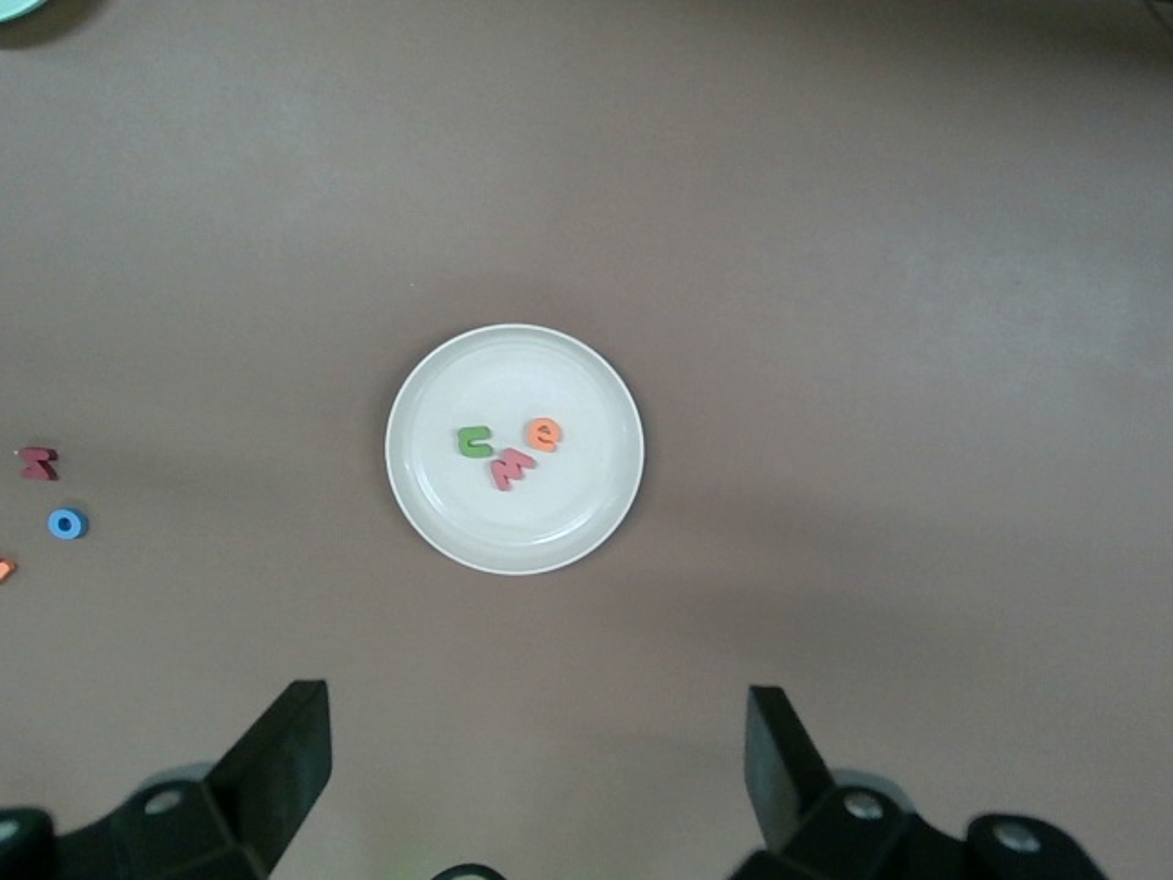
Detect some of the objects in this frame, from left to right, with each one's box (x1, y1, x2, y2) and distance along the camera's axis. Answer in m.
red letter: [18, 447, 57, 480], 0.554 m
white plate: [385, 324, 643, 576], 0.555 m
red letter: [491, 447, 535, 491], 0.569 m
orange letter: [526, 418, 563, 453], 0.564 m

